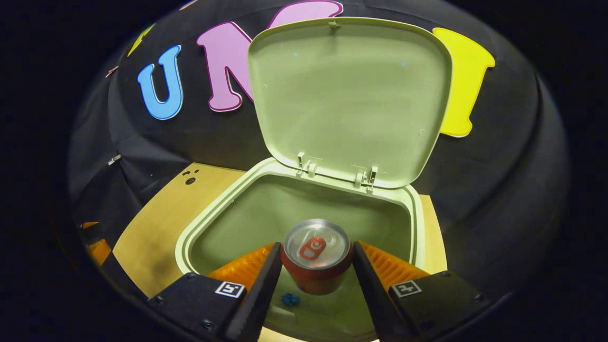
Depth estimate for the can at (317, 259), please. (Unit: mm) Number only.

109

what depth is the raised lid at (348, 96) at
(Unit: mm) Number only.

129

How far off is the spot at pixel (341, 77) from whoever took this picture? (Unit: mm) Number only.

120

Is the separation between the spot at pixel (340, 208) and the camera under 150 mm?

no

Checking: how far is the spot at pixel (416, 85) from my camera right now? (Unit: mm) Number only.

93

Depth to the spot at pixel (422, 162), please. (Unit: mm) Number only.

132

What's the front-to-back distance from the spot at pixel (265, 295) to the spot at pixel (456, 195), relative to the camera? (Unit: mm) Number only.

297

